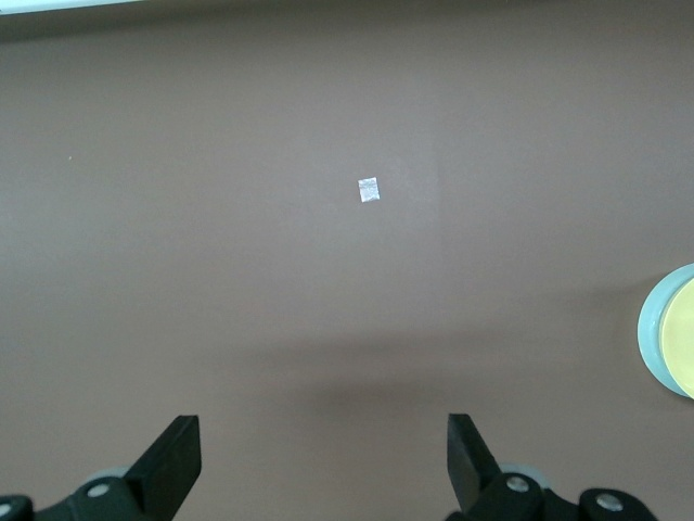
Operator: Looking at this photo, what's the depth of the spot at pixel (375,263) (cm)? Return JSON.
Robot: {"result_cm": 56.3}
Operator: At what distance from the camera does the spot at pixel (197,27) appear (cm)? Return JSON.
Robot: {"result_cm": 56.5}
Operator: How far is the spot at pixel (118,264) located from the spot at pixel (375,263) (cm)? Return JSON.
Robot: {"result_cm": 35.9}
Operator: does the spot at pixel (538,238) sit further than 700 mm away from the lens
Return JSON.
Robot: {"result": false}
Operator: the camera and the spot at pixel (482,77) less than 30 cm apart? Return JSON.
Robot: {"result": false}
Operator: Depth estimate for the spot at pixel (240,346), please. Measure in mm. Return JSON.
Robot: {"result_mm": 578}
